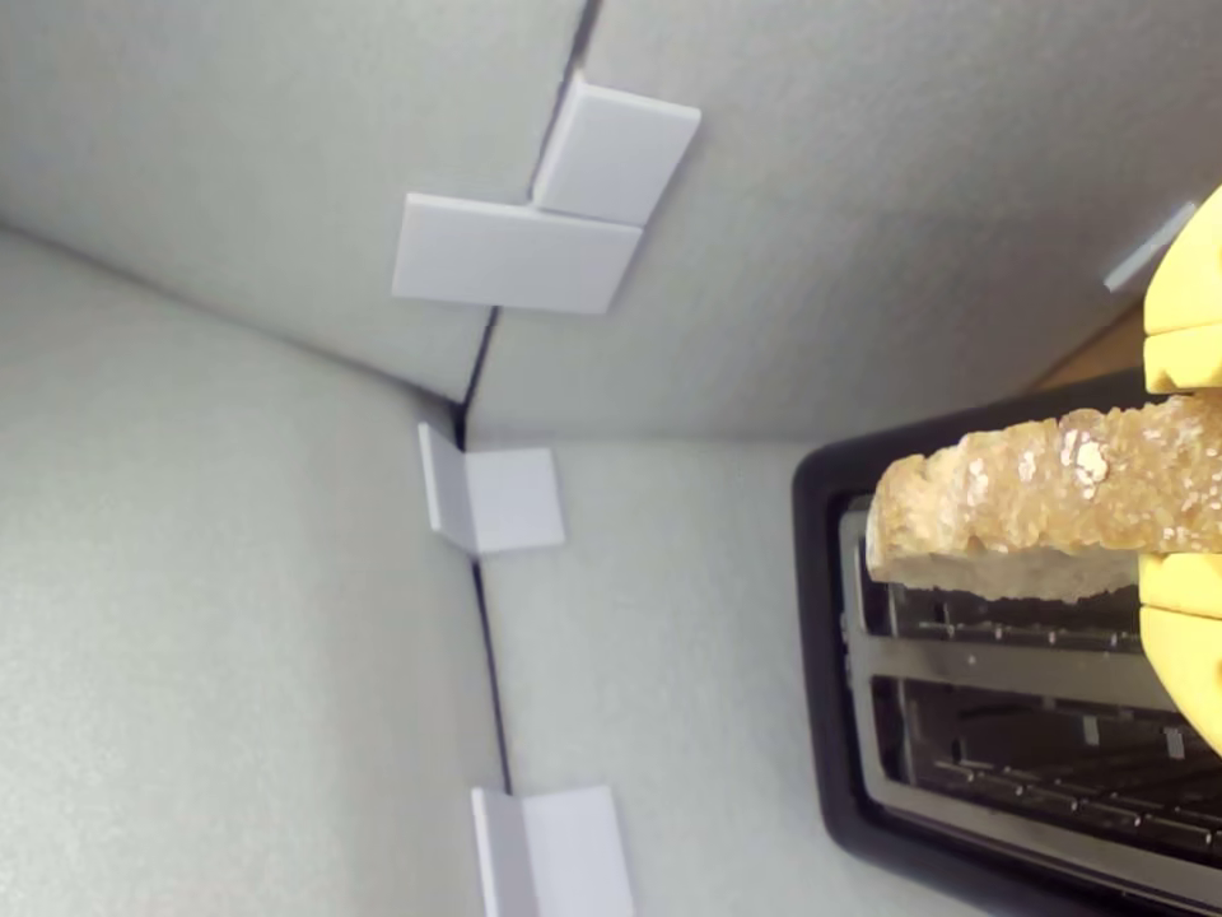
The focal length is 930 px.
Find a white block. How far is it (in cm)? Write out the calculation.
Location: (489, 252)
Edges: (400, 244), (624, 271)
Size in the image = √((624 - 400)² + (271 - 244)²) = 226 px
True size ≈ 12.0 cm
Depth = focal length × true size / size in the image = 930 × 12.0 / 226 = 49.4 cm
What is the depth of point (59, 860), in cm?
31.4
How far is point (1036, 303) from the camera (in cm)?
61.0
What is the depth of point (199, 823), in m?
0.356
